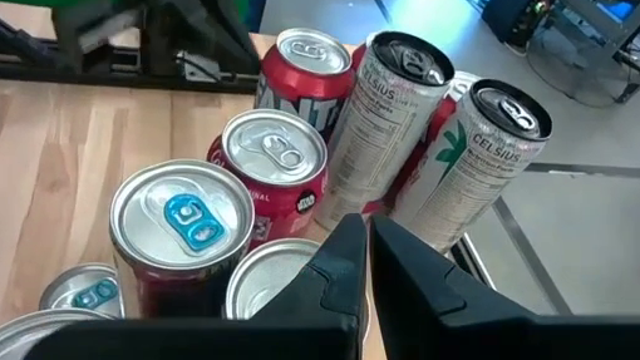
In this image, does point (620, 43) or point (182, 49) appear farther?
point (620, 43)

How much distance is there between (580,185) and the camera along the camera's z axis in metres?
2.18

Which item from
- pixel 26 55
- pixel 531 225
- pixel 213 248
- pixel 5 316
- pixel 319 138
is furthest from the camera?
pixel 531 225

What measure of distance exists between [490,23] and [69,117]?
3493mm

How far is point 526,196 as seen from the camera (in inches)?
78.59

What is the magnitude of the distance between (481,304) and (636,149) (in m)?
3.28

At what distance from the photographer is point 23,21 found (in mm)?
623

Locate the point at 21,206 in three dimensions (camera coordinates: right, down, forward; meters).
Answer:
(-0.310, 0.027, 0.437)

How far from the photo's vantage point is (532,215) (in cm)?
191.5

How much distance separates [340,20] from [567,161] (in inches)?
65.98

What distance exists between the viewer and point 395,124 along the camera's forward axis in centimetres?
24.7

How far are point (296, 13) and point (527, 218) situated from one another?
6.081ft

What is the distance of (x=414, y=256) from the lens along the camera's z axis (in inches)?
3.12

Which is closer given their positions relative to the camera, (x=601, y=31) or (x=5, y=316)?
(x=5, y=316)

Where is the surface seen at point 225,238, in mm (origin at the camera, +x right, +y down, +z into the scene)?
(-35, 22, 156)

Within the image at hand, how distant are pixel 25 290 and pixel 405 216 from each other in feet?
1.15

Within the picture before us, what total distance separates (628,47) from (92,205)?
154.61 inches

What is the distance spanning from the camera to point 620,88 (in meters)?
3.11

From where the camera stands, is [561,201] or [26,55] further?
[561,201]

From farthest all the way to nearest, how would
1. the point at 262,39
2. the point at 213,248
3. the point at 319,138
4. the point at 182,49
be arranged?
the point at 262,39 → the point at 182,49 → the point at 319,138 → the point at 213,248

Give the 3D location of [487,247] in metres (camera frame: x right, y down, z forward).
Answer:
(0.710, 0.286, 1.706)

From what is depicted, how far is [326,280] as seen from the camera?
7.0 centimetres

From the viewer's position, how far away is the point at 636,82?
296.1cm
